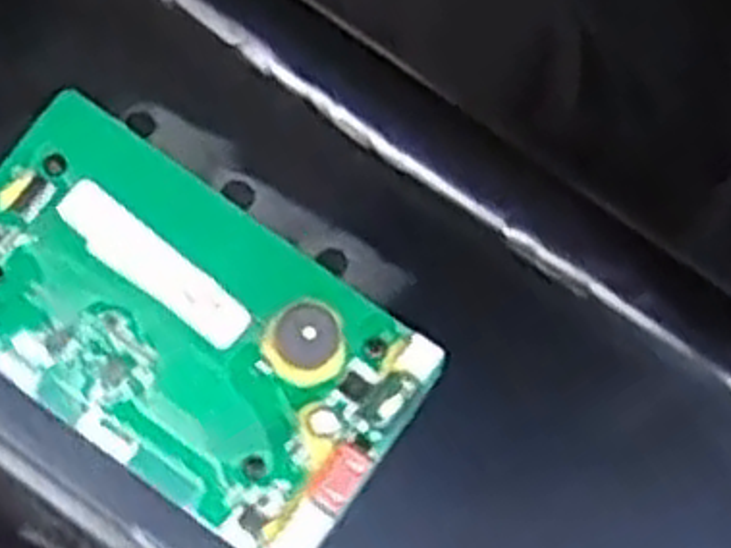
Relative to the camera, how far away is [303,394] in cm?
28.5

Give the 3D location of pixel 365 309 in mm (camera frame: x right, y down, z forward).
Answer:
(0, 8, 289)

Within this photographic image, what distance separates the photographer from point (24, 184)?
0.952ft

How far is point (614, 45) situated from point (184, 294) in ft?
0.737

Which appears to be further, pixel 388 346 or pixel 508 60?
pixel 508 60

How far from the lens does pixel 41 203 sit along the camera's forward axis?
0.951 ft

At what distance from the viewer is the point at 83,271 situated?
0.943ft

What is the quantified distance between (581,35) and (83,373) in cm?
24.5

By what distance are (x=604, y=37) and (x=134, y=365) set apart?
240mm

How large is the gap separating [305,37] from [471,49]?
0.603 ft

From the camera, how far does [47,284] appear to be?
286 mm

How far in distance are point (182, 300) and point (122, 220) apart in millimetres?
23

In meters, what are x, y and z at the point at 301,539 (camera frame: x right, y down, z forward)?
(-0.013, 0.056, 0.276)

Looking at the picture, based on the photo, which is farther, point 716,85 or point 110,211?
point 716,85

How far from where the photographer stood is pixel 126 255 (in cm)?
28.9

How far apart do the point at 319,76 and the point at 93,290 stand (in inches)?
2.74

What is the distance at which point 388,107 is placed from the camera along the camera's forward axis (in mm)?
290

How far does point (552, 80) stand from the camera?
1.499 ft

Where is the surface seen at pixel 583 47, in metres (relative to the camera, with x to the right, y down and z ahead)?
(0.078, -0.081, 0.454)

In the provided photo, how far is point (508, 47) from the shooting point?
1.504 feet

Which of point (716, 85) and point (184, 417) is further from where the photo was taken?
point (716, 85)
